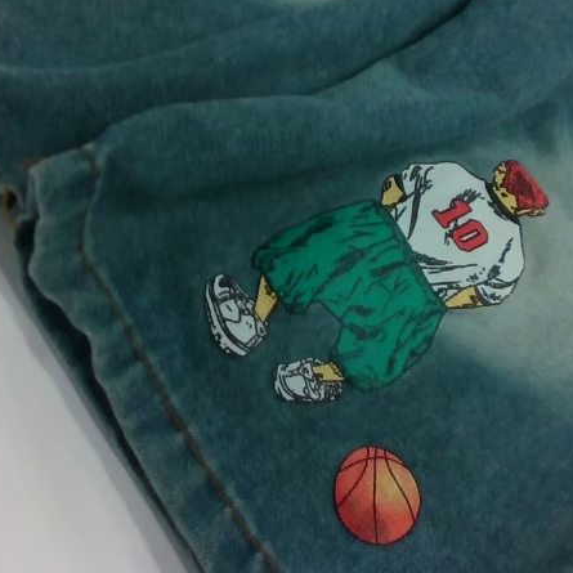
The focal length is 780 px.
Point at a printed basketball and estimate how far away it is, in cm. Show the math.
Position in the image: (376, 497)
Edges: (343, 463), (409, 529)
Size in pixels = √((409 - 343)² + (529 - 463)²) = 93 px
True size ≈ 2.6 cm
Distance = focal length · true size / size in pixels = 780 · 2.6 / 93 = 21.8 cm
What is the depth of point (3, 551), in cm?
18.0
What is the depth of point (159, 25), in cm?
26.6
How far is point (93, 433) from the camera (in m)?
0.201
